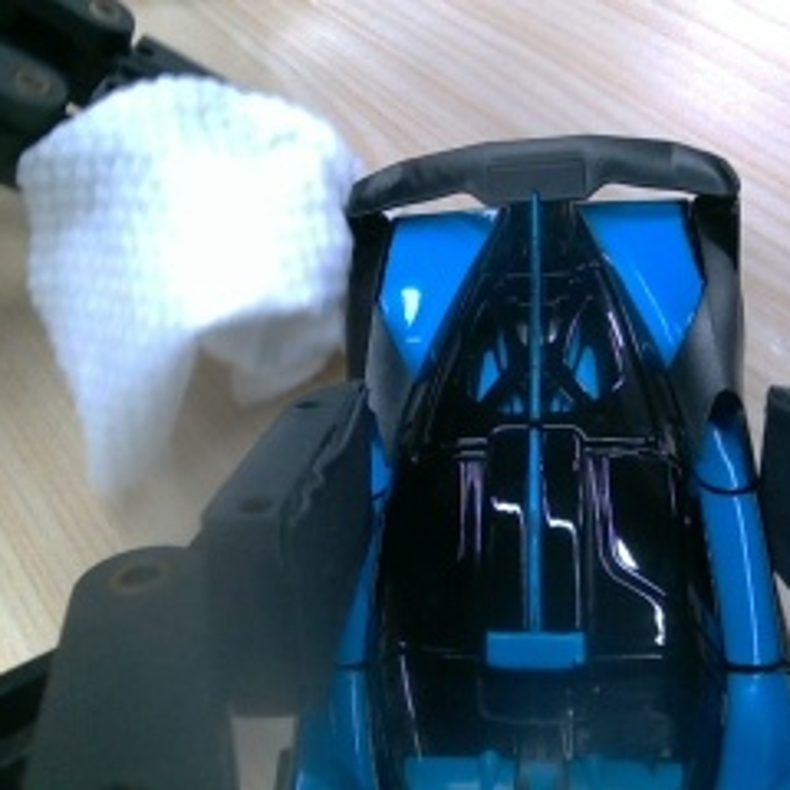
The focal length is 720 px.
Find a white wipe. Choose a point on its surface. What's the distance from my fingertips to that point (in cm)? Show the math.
Where the fingertips would meet: at (559, 436), depth ≈ 11.2 cm
White wipe: at (185, 185), depth ≈ 11.4 cm
Forward = object depth − fingertip depth = 11.4 − 11.2 = 0.2 cm
Right of the fingertips ≈ -6.0 cm
Down from the fingertips ≈ -4.0 cm
Distance = √(forward² + right² + down²) = √(0.2² + (-6.0)² + (-4.0)²) = 7.2 cm
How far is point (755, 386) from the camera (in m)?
0.136
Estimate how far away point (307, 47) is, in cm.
20.7
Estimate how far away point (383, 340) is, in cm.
11.6
